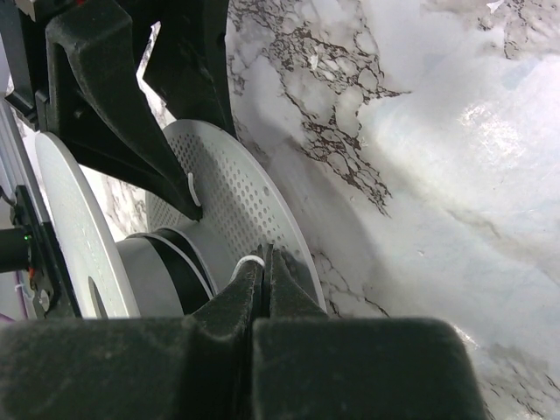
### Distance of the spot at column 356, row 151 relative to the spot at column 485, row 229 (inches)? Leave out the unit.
2.8

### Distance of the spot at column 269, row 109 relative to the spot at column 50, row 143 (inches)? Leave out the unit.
4.7

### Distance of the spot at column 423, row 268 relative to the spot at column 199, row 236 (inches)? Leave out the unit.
4.5

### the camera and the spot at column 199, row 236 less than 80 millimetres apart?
No

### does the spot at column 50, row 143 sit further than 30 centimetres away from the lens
No

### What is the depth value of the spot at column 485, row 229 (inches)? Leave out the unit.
5.7

